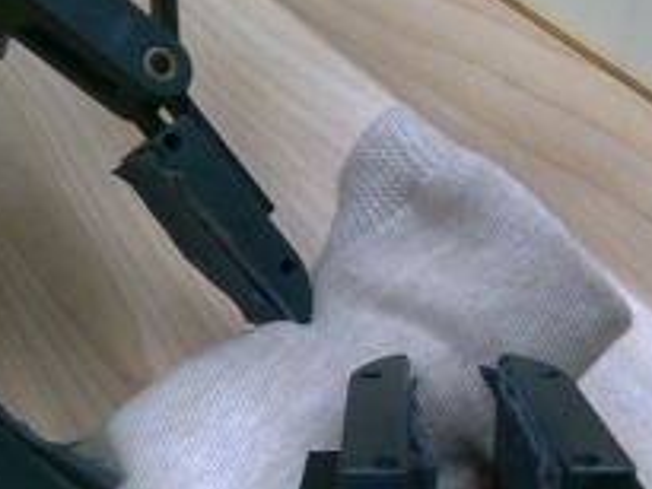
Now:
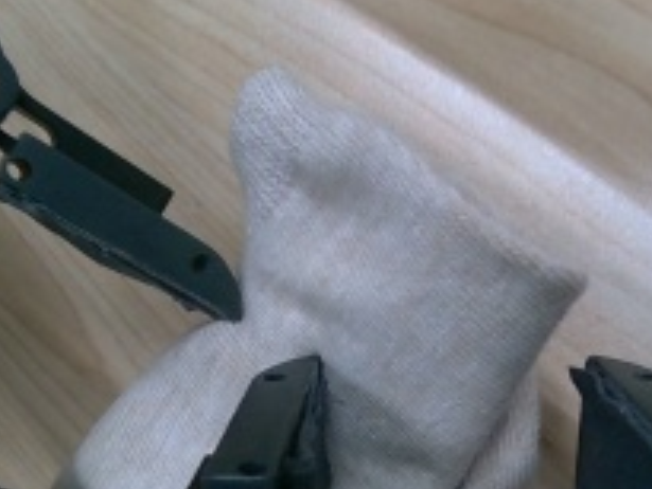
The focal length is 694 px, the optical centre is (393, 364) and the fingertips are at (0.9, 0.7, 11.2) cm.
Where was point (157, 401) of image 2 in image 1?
[209, 376]
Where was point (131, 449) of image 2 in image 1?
[176, 417]
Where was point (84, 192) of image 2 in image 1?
[216, 174]
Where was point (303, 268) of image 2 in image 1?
[394, 275]
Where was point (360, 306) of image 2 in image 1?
[449, 310]
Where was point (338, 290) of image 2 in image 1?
[428, 295]
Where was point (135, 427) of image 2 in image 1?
[182, 397]
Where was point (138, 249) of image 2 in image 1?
[242, 238]
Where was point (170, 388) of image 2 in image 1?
[225, 365]
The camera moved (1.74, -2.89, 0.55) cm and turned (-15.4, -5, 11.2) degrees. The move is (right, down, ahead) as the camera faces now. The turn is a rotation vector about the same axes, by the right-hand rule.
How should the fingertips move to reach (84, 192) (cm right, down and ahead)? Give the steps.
In image 1: (216, 174)
Lens distortion: small
Corrected for the turn = (216, 174) rotated by (15.4, 5, -11.2) degrees = (208, -2)
Parallax in y = -2 − 192 = -194 px
Pixels from centre = -2 − 364 = -366 px
Depth = (focal length × move down − pixels from centre × move ahead) ÷ parallax = (694 × (-2.89) − (-366) × 0.55) ÷ (-194) = (-2005.66 − (-201.3)) ÷ (-194) = -1804.36 ÷ (-194) = 9.3 cm
Right of the camera = (x − centre x) × depth ÷ focal length = (84 − 393) × 9.3 ÷ 694 = -4.1 cm
Down from the camera = (y − centre y) × depth ÷ focal length = (192 − 364) × 9.3 ÷ 694 = -2.3 cm
Offset = (right, down, depth) − fingertips = (-4.1, -2.3, 9.3) − (0.9, 0.7, 11.2) = (-5.0, -3.0, -1.9) cm
Between the fingers? no
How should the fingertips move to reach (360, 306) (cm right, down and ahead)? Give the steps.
In image 1: (449, 310)
Lens distortion: small
Corrected for the turn = (449, 310) rotated by (15.4, 5, -11.2) degrees = (484, 96)
Parallax in y = 96 − 306 = -210 px
Pixels from centre = 96 − 364 = -268 px
Depth = (focal length × move down − pixels from centre × move ahead) ÷ parallax = (694 × (-2.89) − (-268) × 0.55) ÷ (-210) = (-2005.66 − (-147.4)) ÷ (-210) = -1858.26 ÷ (-210) = 8.8 cm
Right of the camera = (x − centre x) × depth ÷ focal length = (360 − 393) × 8.8 ÷ 694 = -0.4 cm
Down from the camera = (y − centre y) × depth ÷ focal length = (306 − 364) × 8.8 ÷ 694 = -0.7 cm
Offset = (right, down, depth) − fingertips = (-0.4, -0.7, 8.8) − (0.9, 0.7, 11.2) = (-1.3, -1.4, -2.4) cm
Between the fingers? no
